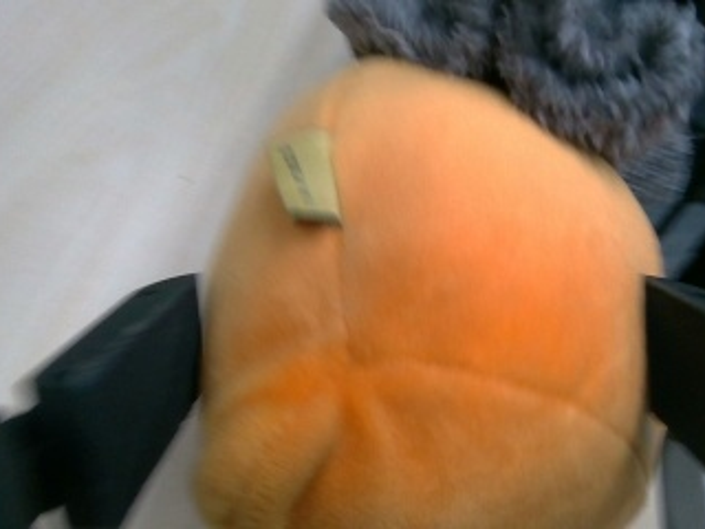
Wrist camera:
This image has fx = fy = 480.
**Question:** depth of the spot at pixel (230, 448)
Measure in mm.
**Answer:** 74

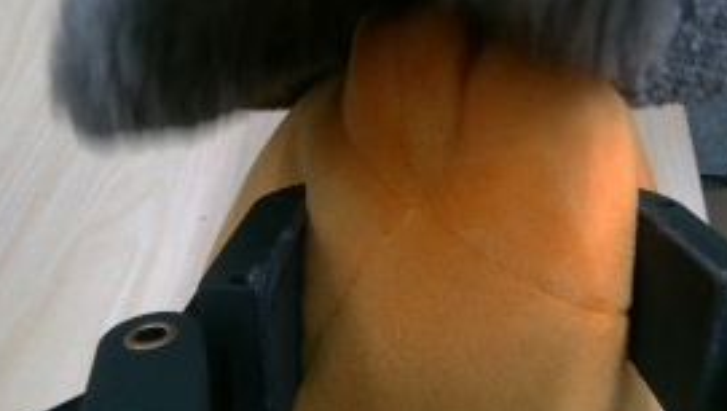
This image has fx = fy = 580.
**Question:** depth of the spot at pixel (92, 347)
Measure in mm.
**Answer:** 228

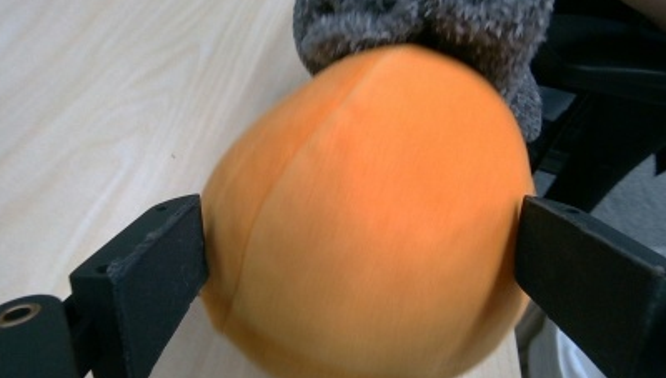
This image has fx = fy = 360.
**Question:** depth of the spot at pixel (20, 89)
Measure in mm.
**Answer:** 221

